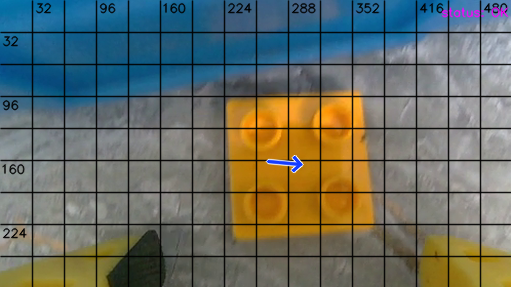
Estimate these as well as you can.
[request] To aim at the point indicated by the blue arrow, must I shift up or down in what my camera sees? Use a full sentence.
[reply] In the camera picture, the jaws need to travel toward the point indicated by the blue arrow by going up.
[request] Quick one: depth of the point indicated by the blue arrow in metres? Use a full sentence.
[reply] The point indicated by the blue arrow appears at a camera distance of 0.091 metres.
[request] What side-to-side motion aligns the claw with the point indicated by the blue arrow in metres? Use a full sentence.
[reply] The left-right offset of the point indicated by the blue arrow with respect to the end effector is 0.003 metres to the right.
